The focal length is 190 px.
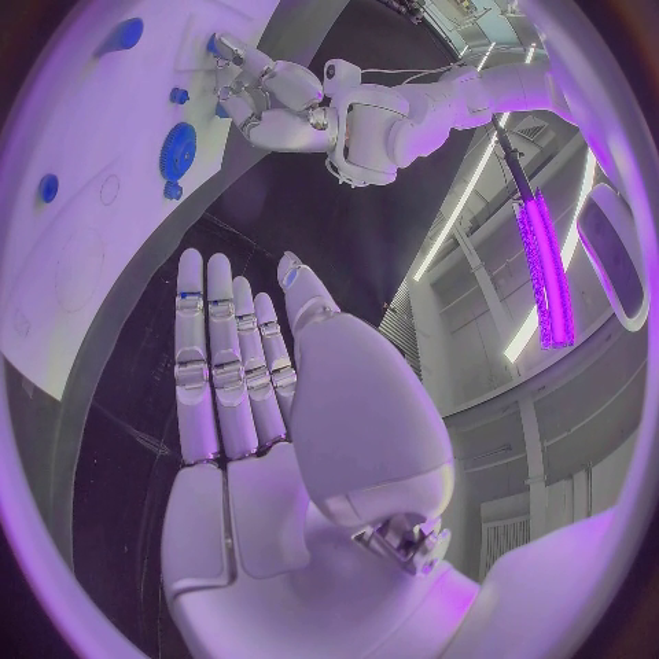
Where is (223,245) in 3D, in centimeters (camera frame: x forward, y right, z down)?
(75.9, -47.1, -31.7)

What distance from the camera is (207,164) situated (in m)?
0.236

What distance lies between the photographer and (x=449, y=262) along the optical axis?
7.229 ft

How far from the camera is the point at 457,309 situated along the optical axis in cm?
225.4

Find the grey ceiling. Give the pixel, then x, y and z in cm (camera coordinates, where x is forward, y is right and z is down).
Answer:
(467, 371), at (196.9, 188.9, 44.4)

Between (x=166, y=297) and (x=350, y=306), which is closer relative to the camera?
(x=166, y=297)

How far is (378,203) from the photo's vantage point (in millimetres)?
948

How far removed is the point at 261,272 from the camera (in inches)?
33.98

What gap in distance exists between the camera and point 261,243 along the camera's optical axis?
873 millimetres

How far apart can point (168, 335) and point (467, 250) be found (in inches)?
119.31

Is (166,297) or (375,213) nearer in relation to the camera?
(166,297)

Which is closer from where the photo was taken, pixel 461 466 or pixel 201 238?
pixel 201 238

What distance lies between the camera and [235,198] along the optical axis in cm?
73.4

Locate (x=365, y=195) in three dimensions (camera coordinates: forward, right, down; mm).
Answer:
(909, 236, -593)

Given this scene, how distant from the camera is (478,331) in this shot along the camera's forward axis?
2.029m

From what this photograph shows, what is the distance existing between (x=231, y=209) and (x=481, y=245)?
3.182 metres

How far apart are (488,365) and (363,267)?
6.898 ft

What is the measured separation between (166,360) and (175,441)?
250mm
